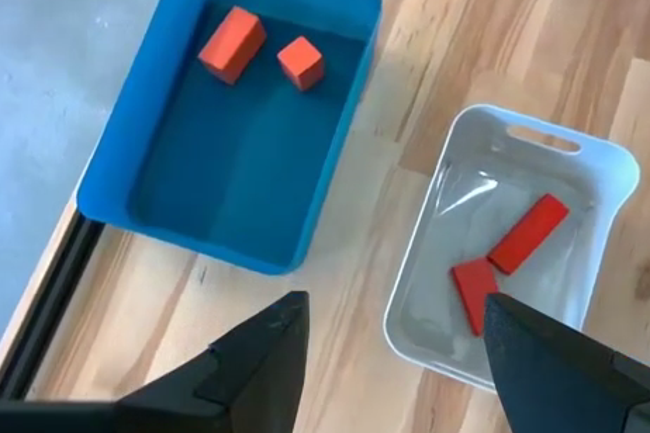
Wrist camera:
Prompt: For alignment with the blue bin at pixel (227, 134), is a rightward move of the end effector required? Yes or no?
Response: no

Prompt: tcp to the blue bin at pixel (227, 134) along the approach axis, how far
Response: about 34 centimetres

